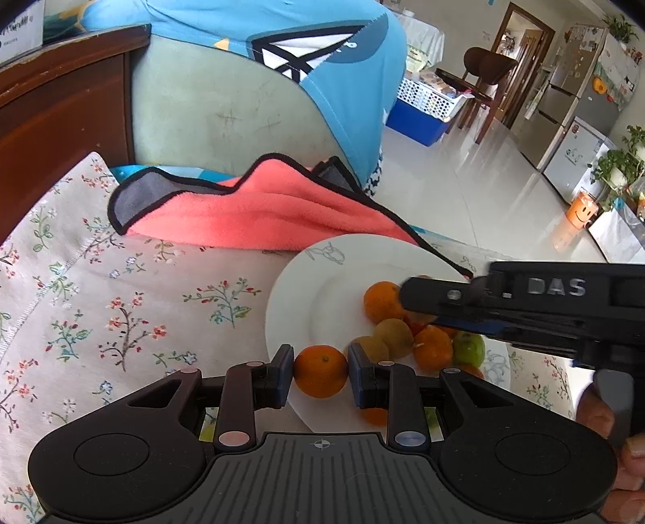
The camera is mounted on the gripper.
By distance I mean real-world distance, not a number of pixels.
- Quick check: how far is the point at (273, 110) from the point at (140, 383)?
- That's roughly 0.277 m.
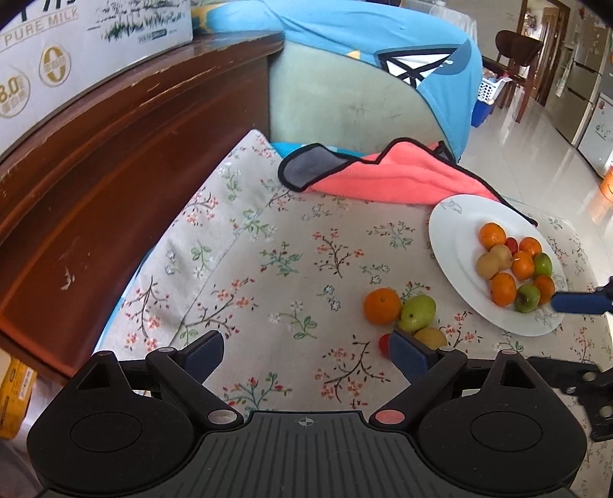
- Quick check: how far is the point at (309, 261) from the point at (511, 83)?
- That's roughly 2.864 m.
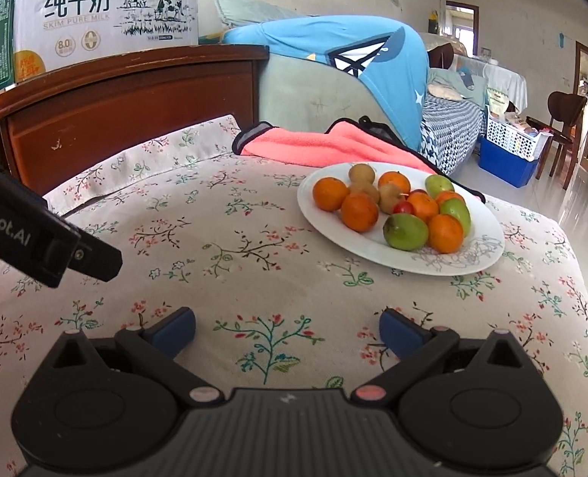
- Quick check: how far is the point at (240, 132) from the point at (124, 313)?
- That's roughly 0.355 m.
